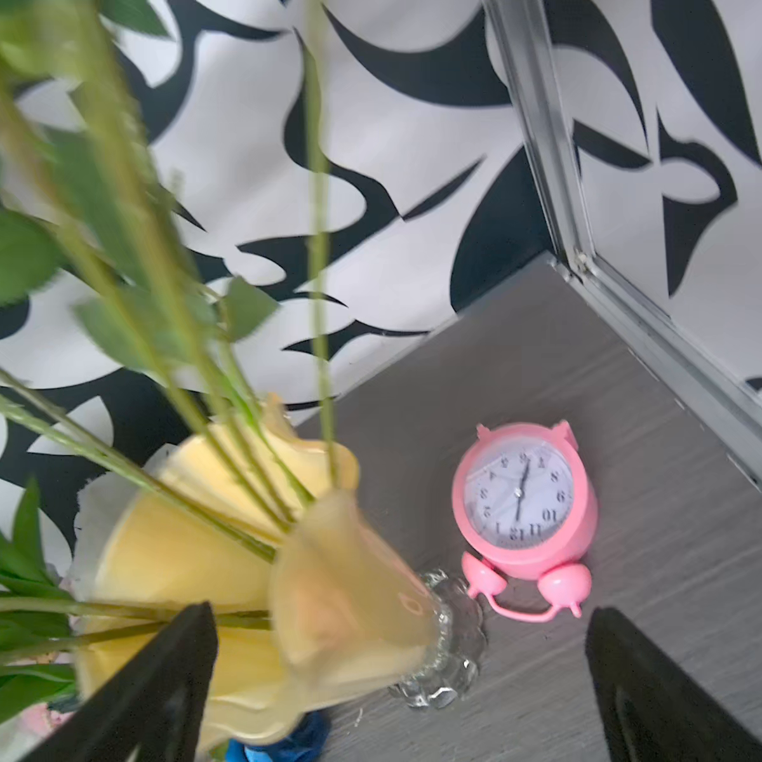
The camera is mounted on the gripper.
With a barrier placed midway between the pink alarm clock at pixel (x=522, y=490) and the yellow vase at pixel (x=154, y=567), which side of it in the image, right or left, would the arm reach to grab the yellow vase at pixel (x=154, y=567)?
Answer: left
Tallying items from right to left across the image, does the pink alarm clock at pixel (x=522, y=490) get tallied before the yellow vase at pixel (x=154, y=567)?
Answer: yes
